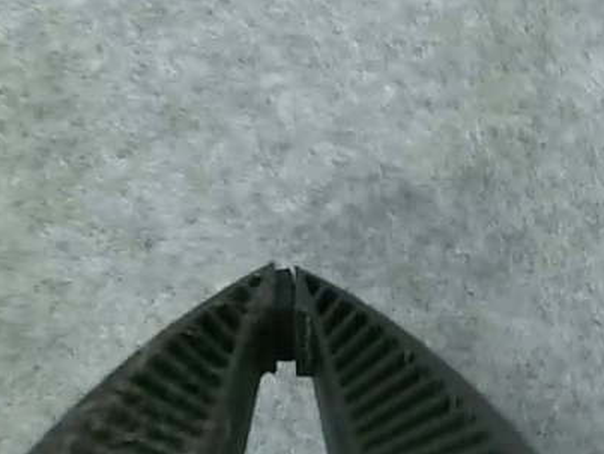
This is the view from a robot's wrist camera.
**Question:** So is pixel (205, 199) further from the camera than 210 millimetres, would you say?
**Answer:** no

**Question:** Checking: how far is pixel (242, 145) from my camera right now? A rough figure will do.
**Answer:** About 129 millimetres.

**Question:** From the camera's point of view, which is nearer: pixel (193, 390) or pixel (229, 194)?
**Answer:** Pixel (193, 390) is closer to the camera.

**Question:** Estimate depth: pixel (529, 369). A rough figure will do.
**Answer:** Pixel (529, 369) sits about 128 millimetres away.

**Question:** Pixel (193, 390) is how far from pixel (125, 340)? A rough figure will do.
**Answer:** About 27 millimetres, straight-line.

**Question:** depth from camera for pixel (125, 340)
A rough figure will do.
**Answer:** It's 121 millimetres away.

